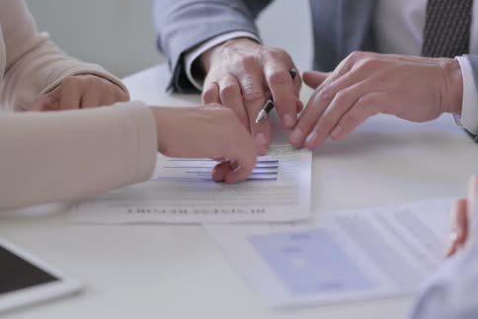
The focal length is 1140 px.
The shirt cuff at x=469, y=100 sits 1.62 m from the camera.
The estimated depth of the white paper document at x=340, y=253 from the camera is 1.25 m.
Straight-line distance, the shirt cuff at x=469, y=100 to the pen at x=270, y=104: 0.28 m.
